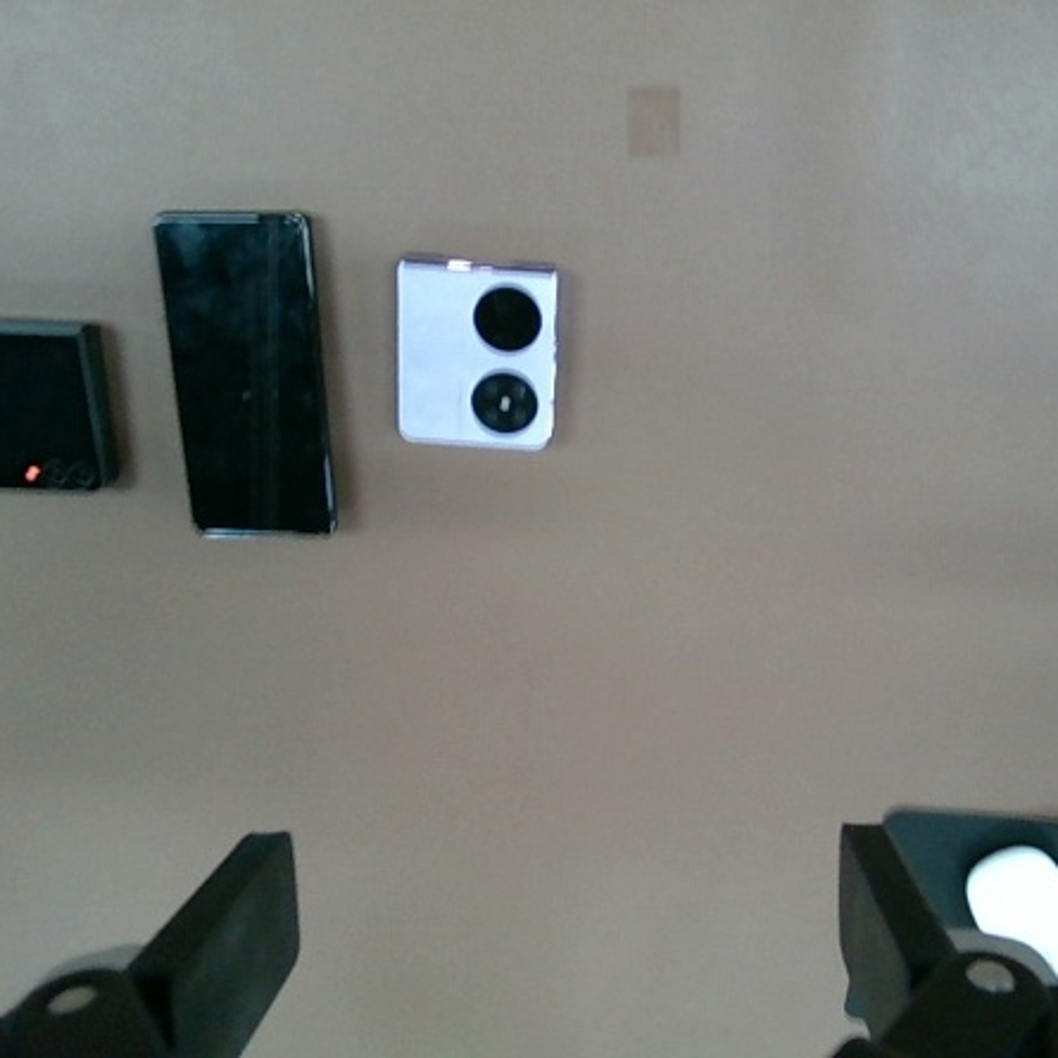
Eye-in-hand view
**Question:** Quick check: the lilac flip phone seen at [479, 350] wider than 6 inches? Return JSON.
**Answer:** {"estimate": false}

**Question:** What depth does the camera see the small black flip phone seen at [20, 405] at (inches)? Return JSON.
**Answer:** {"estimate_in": 17.4}

**Question:** Report the depth value at the long black slab. I need it in inches. Return JSON.
**Answer:** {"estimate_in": 17.4}

